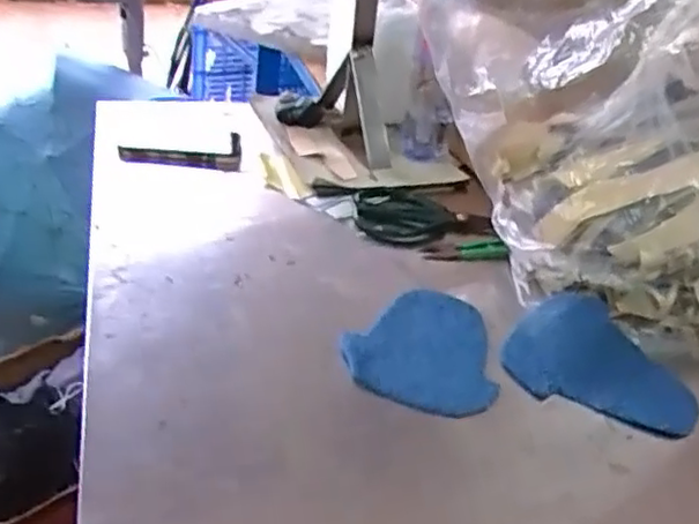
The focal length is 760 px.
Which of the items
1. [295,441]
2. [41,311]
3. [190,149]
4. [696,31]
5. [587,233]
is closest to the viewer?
[295,441]

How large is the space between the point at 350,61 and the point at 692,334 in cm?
53.9

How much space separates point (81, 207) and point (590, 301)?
4.492ft

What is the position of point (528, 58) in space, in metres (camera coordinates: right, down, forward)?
(0.170, -0.194, 0.736)

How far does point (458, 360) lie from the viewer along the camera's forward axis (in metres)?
0.648

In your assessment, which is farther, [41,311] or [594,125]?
[41,311]

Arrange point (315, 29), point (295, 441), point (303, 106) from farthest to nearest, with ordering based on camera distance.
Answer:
1. point (315, 29)
2. point (303, 106)
3. point (295, 441)

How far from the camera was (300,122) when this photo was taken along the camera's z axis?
3.531 ft

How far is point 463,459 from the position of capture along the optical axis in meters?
0.554

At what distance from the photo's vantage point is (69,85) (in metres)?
1.971

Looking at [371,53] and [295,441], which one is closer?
[295,441]

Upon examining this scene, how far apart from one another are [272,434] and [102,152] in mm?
543

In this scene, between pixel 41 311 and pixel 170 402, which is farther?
pixel 41 311

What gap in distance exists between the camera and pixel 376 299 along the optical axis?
72.4 centimetres

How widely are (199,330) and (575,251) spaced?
354 mm

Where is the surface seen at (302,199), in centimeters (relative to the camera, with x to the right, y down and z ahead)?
(-5.6, -7.4, 89.3)

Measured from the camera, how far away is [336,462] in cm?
54.3

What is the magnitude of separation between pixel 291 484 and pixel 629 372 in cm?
31.2

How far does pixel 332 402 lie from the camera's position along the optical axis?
0.605 m

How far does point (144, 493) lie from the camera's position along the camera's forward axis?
492mm

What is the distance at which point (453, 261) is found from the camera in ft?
2.663

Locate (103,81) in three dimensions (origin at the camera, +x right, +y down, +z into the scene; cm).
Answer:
(-66.8, -49.1, 202.8)

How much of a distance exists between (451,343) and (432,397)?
0.219 ft
